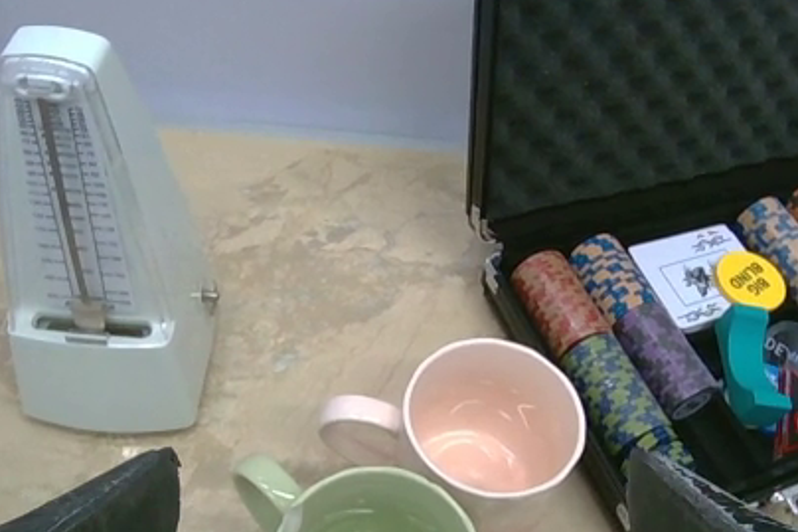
If the arm carries something sideways from the pink cup to the white metronome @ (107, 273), which direction does it move across the picture, left or right? left
Rotate this image 180 degrees: would the white metronome then appear lower than the pink cup? yes
Which side should I shove the white metronome from, left or right, so it slides out of the frame across the more distant side edge? left
